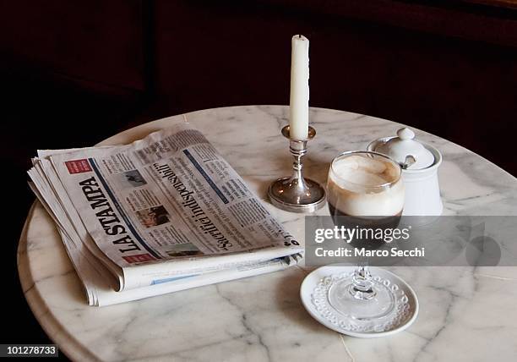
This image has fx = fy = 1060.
the silver candlestick holder at (296, 183) len ... 9.4 cm.
the white candle at (299, 89) len ... 11.1 cm.
the glass of layered coffee at (364, 214) len ... 16.0 cm.
